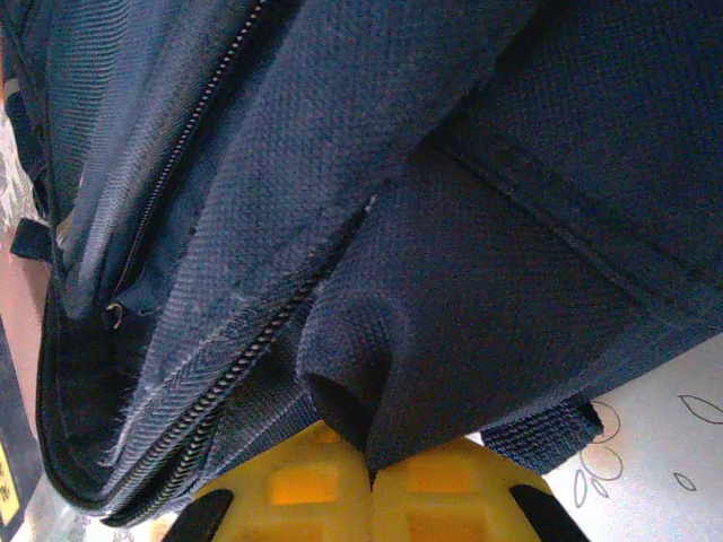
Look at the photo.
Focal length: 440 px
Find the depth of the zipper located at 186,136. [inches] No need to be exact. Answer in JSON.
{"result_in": 5}

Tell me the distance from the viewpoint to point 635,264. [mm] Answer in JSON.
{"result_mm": 76}

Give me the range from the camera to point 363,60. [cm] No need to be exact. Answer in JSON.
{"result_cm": 7}

